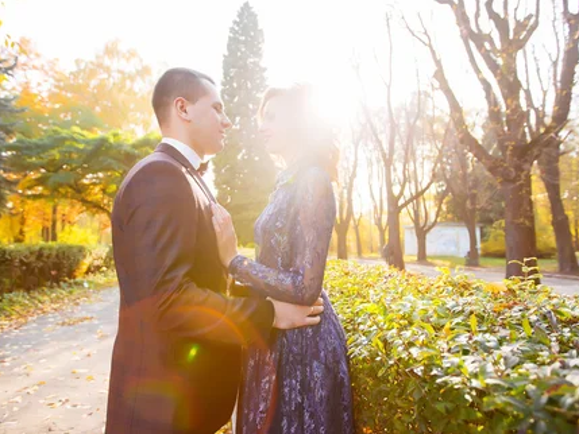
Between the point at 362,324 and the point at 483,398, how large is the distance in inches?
57.7

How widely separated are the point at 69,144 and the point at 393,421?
22.0 m

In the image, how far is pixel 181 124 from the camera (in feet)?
7.23

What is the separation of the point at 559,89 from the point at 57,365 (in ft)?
37.1

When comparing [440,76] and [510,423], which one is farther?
[440,76]

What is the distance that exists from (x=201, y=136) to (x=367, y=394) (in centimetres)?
180

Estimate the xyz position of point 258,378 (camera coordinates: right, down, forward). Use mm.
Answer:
(-179, 907, 2232)

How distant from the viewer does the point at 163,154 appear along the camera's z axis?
203 centimetres

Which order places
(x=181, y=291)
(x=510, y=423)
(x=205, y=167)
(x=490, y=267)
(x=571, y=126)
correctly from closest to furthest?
1. (x=510, y=423)
2. (x=181, y=291)
3. (x=205, y=167)
4. (x=571, y=126)
5. (x=490, y=267)

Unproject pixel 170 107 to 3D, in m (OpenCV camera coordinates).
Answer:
(-0.69, -0.64, 2.21)

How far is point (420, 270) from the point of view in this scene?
77.7 feet

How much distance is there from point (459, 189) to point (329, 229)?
34714mm

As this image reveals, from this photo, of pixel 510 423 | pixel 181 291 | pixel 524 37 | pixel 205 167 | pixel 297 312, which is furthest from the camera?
pixel 524 37

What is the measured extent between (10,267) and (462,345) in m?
13.8

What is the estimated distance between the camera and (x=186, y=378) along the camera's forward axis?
6.13 ft

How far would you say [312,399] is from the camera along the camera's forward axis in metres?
2.17

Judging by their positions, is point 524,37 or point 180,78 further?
point 524,37

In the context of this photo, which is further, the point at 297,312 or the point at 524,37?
the point at 524,37

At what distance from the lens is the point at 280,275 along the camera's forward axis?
202 centimetres

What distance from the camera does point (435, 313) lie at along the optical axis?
265 centimetres

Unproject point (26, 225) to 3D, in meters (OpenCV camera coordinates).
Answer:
(-18.84, 0.59, 27.44)

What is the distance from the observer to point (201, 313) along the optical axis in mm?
1731

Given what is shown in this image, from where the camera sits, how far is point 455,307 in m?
2.78
